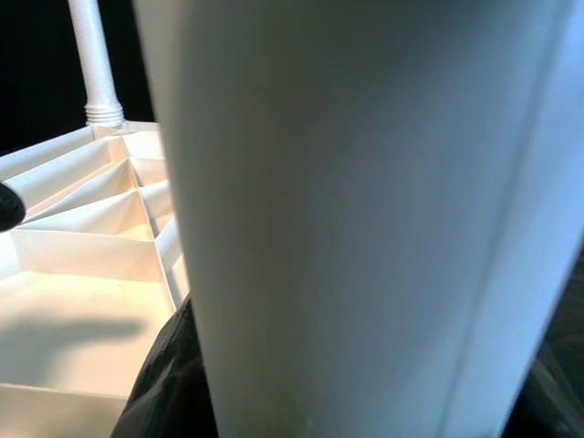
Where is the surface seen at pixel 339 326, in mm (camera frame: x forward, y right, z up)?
(55, 7, -16)

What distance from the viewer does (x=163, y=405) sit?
0.06 meters

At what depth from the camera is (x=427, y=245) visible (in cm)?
4.9

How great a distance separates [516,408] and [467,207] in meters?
0.04

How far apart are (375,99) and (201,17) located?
21 mm

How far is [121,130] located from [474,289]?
41.4 centimetres

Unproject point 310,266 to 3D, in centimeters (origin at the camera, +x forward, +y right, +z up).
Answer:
(5.1, 0.3, -0.7)

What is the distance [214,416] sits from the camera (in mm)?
65

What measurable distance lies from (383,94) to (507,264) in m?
0.03

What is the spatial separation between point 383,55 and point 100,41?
491 millimetres

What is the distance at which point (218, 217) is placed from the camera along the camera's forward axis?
0.171 ft

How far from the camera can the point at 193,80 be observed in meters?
0.04

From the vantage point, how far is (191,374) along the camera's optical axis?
62mm

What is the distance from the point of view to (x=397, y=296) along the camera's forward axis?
52 mm

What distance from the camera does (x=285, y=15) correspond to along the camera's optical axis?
0.04 metres

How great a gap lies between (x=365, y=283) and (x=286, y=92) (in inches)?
1.08

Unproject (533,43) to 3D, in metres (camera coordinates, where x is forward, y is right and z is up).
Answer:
(0.041, 0.027, 0.019)

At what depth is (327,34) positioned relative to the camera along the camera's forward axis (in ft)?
0.13
